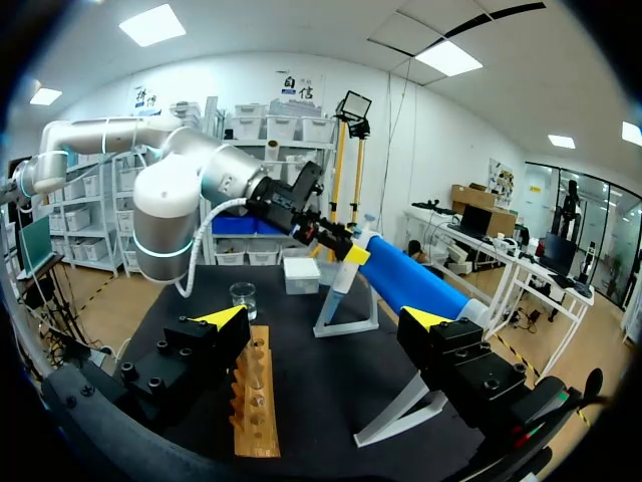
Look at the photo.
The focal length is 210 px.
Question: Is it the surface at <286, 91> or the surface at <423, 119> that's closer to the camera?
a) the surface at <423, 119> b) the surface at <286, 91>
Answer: b

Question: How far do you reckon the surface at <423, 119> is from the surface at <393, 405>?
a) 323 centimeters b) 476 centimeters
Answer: a

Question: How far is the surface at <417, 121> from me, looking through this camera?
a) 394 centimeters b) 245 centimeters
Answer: b

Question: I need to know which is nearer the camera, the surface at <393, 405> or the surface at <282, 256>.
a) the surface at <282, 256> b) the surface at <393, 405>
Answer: b

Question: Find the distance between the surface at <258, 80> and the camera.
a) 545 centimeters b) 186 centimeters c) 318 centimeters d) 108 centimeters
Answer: b

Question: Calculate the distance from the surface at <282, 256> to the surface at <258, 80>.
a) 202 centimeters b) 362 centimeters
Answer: a

